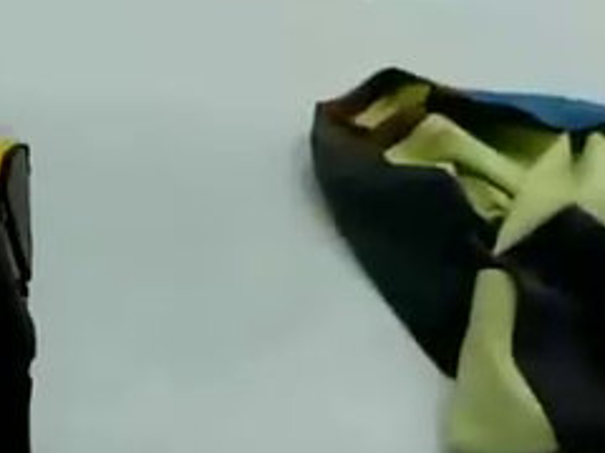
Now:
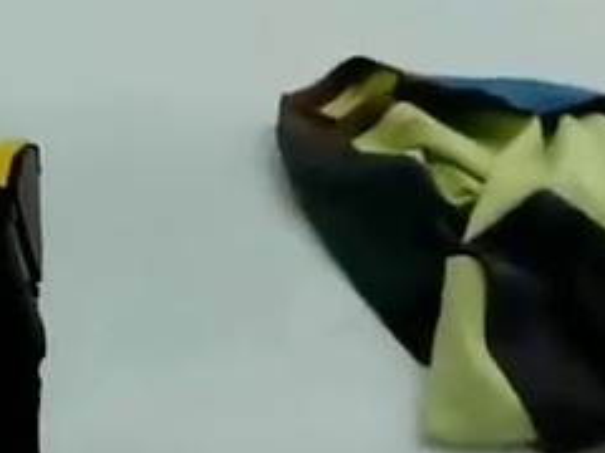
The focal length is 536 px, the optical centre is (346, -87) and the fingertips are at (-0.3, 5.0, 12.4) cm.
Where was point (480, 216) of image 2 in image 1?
[509, 230]
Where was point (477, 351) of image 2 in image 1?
[504, 364]
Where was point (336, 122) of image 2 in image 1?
[369, 132]
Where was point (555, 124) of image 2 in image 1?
[584, 141]
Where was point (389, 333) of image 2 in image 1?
[417, 346]
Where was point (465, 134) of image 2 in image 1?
[495, 149]
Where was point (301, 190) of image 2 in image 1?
[333, 200]
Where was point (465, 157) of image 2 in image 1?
[495, 172]
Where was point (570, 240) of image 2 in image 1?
[599, 259]
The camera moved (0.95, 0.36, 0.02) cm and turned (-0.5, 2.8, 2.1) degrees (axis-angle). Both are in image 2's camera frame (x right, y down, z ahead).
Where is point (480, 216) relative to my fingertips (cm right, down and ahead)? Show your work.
In image 1: (509, 230)
Lens distortion: too large to triangulate
Depth by eye ~ 21.9 cm
Right of the camera ~ 6.3 cm
Down from the camera ~ 14.4 cm
From the fingertips = (right, down, depth) - fingertips = (6.3, 14.4, 21.9) - (-0.3, 5.0, 12.4) = (6.6, 9.4, 9.5) cm
Between the fingers? no
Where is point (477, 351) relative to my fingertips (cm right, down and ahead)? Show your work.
In image 1: (504, 364)
Lens distortion: too large to triangulate
Depth by eye ~ 14.1 cm
Right of the camera ~ 4.7 cm
Down from the camera ~ 15.9 cm
From the fingertips = (right, down, depth) - fingertips = (4.7, 15.9, 14.1) - (-0.3, 5.0, 12.4) = (5.0, 10.9, 1.7) cm
Between the fingers? no
